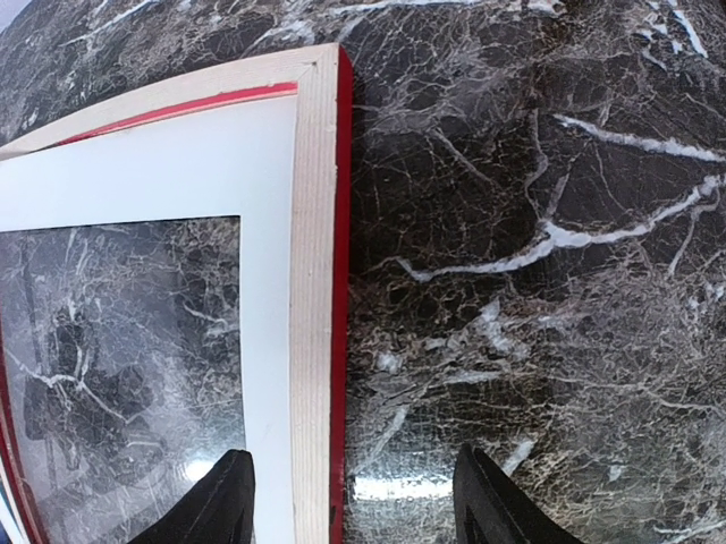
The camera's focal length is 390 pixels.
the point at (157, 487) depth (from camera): 186 millimeters
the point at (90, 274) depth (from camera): 193 millimeters
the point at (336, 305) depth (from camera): 138 millimeters
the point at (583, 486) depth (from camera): 127 millimeters
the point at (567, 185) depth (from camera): 128 millimeters
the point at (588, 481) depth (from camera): 126 millimeters
